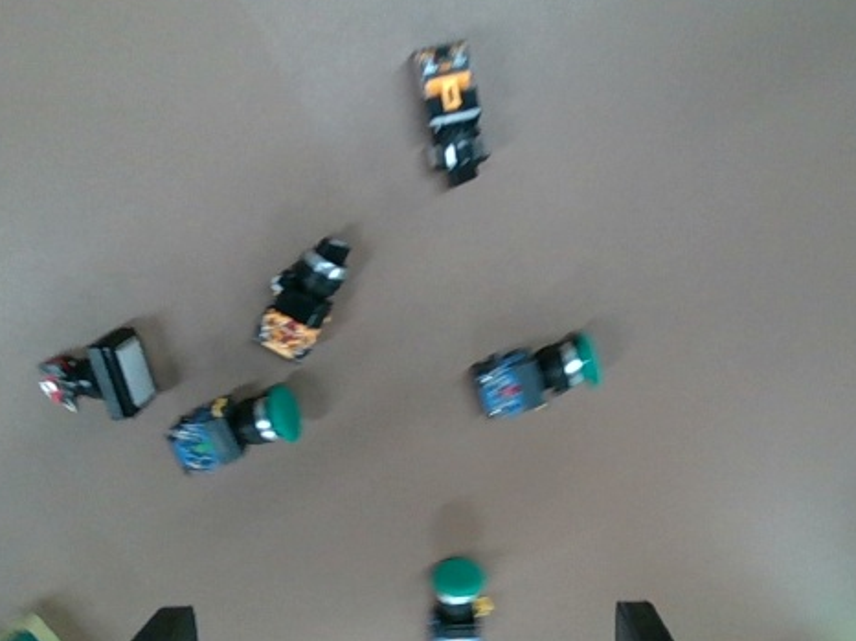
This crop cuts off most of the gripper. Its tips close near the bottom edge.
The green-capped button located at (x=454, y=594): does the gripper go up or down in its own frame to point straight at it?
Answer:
Down
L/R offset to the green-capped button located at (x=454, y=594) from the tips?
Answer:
Right by 1.4 cm
